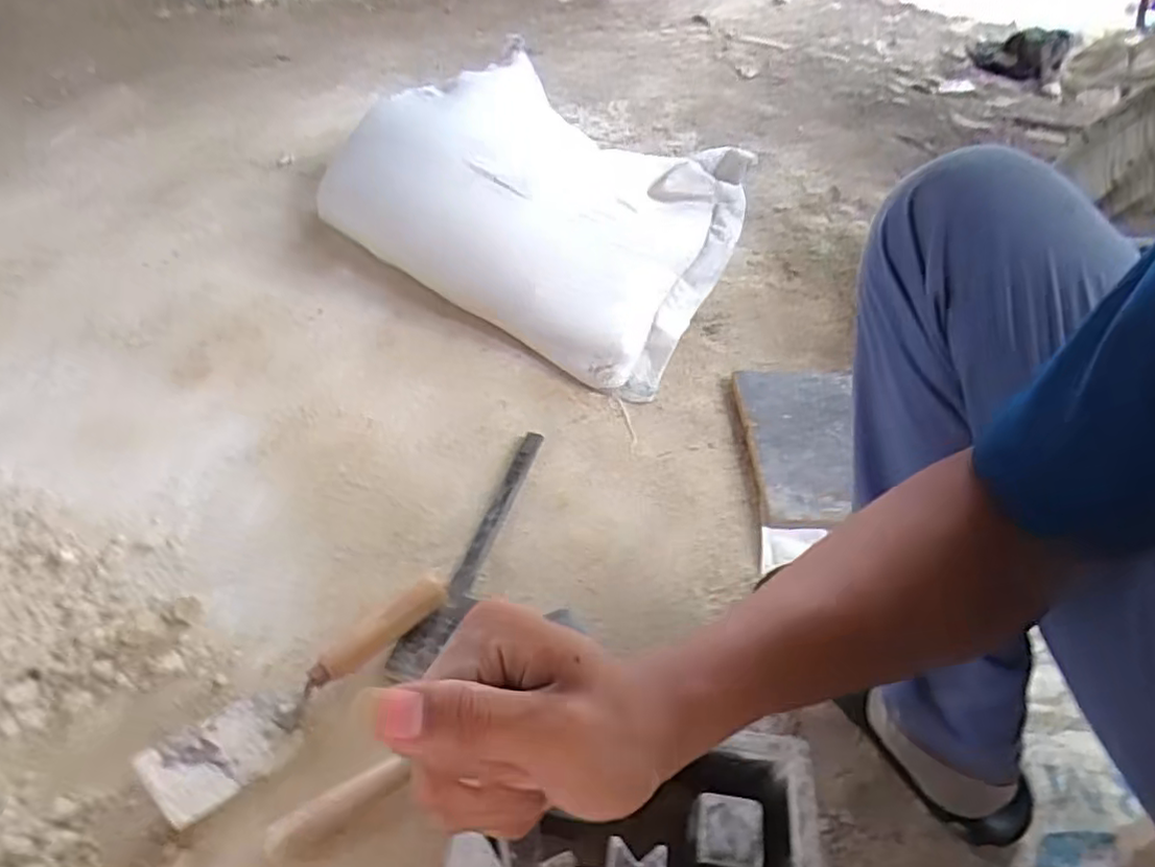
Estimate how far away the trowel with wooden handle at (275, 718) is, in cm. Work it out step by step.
Endpoints: (141, 783), (447, 594)
Physical size ≈ 31.4 cm
Size in pixels = √((447 − 141)² + (783 − 594)²) = 360 px
Focal length ≈ 670 px
Distance = focal length × physical size ÷ size in pixels = 670 × 31.4 ÷ 360 = 58.4 cm
